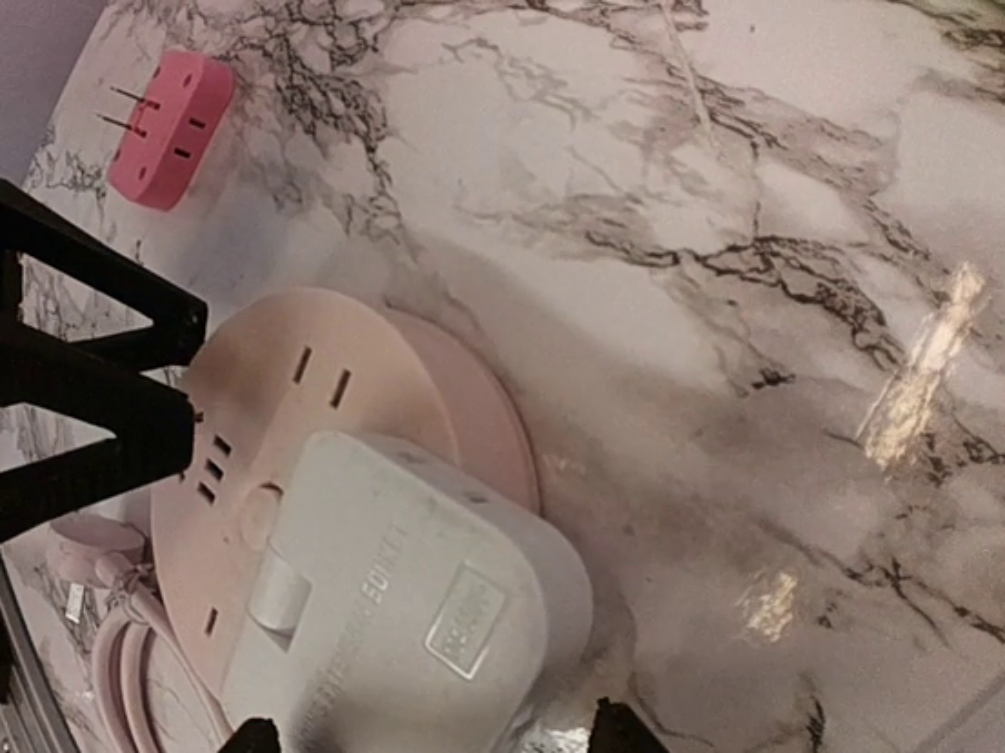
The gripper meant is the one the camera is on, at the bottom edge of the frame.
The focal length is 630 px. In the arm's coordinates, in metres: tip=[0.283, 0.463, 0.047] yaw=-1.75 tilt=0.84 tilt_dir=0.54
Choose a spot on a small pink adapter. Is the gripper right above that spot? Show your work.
Small pink adapter: pixel (171, 126)
Going straight down, the gripper lands at: (428, 748)
Offset right in the image ≈ -0.124 m
Offset up in the image ≈ 0.182 m
Image right, in the arm's axes = (cos(yaw), sin(yaw)) = (cos(-1.75), sin(-1.75)) = (-0.178, -0.984)
Image up, in the arm's axes = (-sin(yaw), cos(yaw)) = (0.984, -0.178)
Move = offset right × image right + offset up × image up = -0.124 × (-0.178, -0.984) + 0.182 × (0.984, -0.178) = (0.201, 0.090) m
Target = tip + move = (0.283, 0.463) + (0.201, 0.090) = (0.484, 0.553) m
Distance to move = √(0.201² + 0.090²) = 0.220 m
Lined up (within 0.02 m)? 0.220 ≥ 0.02, so no
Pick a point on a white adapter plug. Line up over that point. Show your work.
White adapter plug: pixel (422, 608)
Going straight down, the gripper lands at: (428, 748)
Offset right in the image ≈ 0.008 m
Offset up in the image ≈ 0.026 m
Image right, in the arm's axes = (cos(yaw), sin(yaw)) = (cos(-1.75), sin(-1.75)) = (-0.178, -0.984)
Image up, in the arm's axes = (-sin(yaw), cos(yaw)) = (0.984, -0.178)
Move = offset right × image right + offset up × image up = 0.008 × (-0.178, -0.984) + 0.026 × (0.984, -0.178) = (0.024, -0.013) m
Target = tip + move = (0.283, 0.463) + (0.024, -0.013) = (0.307, 0.450) m
Distance to move = √(0.024² + (-0.013)²) = 0.027 m
Lined up to begin with (within 0.02 m)? 0.027 ≥ 0.02, so no
